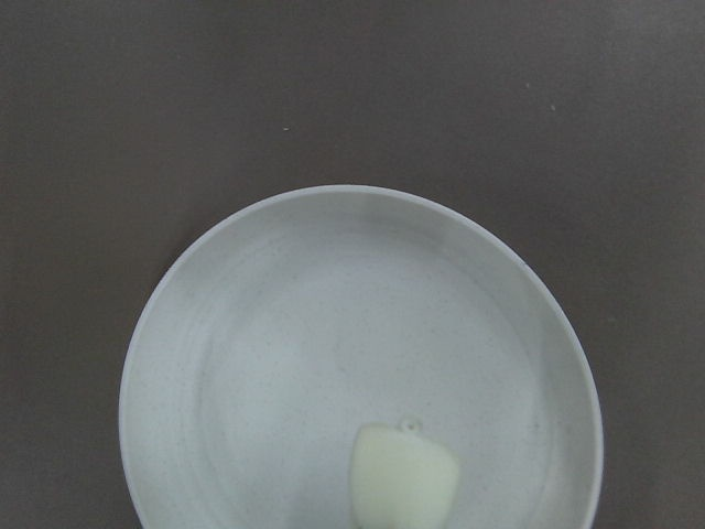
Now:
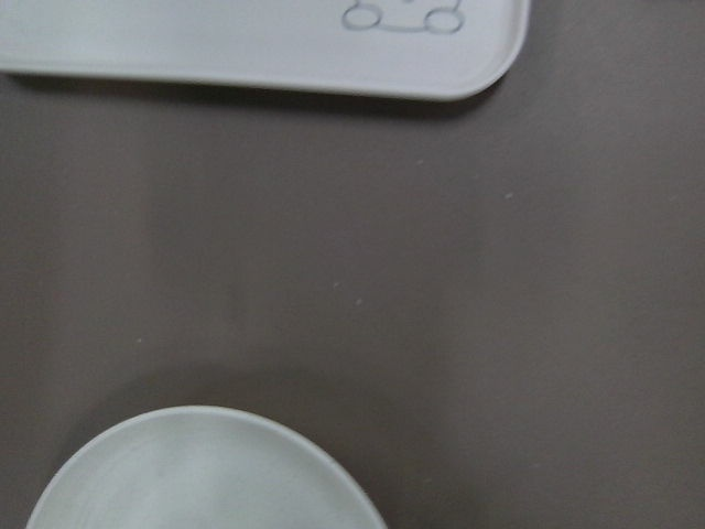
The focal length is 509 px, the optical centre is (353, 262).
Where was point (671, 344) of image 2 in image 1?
out of view
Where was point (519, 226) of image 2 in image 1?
out of view
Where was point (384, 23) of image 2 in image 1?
out of view
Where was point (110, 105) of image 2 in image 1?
out of view
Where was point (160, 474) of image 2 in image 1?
[295, 275]
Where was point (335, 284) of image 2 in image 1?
[528, 83]
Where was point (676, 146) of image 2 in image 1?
out of view
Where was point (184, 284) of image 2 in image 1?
[347, 70]
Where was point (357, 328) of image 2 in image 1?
[547, 136]
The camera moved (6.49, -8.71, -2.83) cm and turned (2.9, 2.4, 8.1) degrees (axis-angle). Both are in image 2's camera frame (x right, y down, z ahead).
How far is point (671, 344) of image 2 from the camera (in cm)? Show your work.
In image 1: out of view, so can't triangulate
Estimated depth ≈ 23.2 cm
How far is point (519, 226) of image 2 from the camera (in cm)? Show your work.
In image 1: out of view, so can't triangulate
Estimated depth ≈ 24.4 cm
